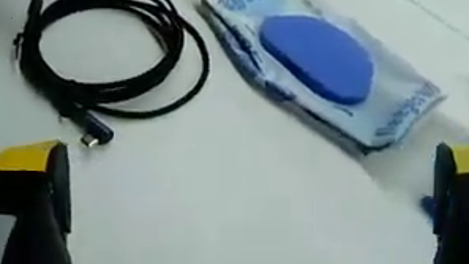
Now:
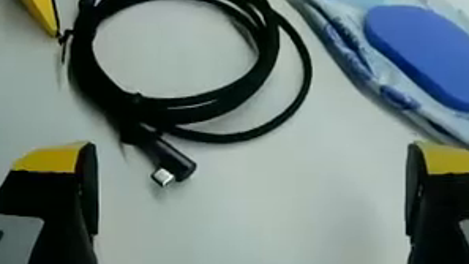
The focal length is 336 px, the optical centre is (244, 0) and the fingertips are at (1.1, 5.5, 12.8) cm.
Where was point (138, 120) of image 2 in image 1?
[72, 100]
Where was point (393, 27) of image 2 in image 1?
[284, 34]
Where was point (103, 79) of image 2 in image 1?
[47, 71]
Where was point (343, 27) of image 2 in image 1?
[239, 33]
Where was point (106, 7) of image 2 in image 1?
[49, 15]
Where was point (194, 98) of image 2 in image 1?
[115, 83]
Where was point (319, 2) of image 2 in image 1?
[221, 12]
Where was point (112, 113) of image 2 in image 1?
[54, 96]
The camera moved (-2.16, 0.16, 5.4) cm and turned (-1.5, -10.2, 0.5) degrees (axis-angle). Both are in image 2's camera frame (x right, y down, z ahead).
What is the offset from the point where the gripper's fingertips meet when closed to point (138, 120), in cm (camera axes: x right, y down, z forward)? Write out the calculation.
Same point in image 1: (72, 100)
Lens distortion: too large to triangulate
Estimated depth ≈ 13.7 cm
Right of the camera ≈ -4.7 cm
Down from the camera ≈ 5.3 cm
From the fingertips = (right, down, depth) - fingertips = (-4.7, 5.3, 13.7) - (1.1, 5.5, 12.8) = (-5.8, -0.2, 0.9) cm
Between the fingers? no
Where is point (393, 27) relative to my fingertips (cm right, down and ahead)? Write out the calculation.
Same point in image 1: (284, 34)
Lens distortion: too large to triangulate
Estimated depth ≈ 22.4 cm
Right of the camera ≈ 10.8 cm
Down from the camera ≈ 2.0 cm
From the fingertips = (right, down, depth) - fingertips = (10.8, 2.0, 22.4) - (1.1, 5.5, 12.8) = (9.7, -3.5, 9.6) cm
Between the fingers? no
